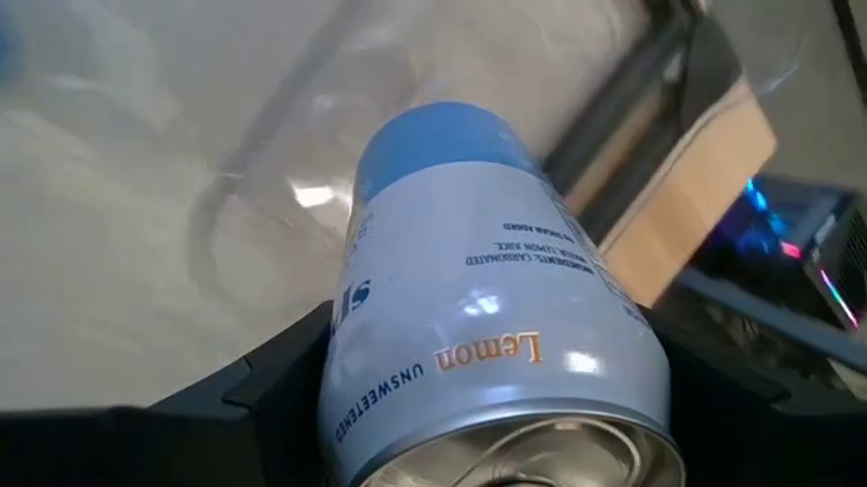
- how far r the fingers from the can located at column 495, row 376
(in cm)
- 5 cm.
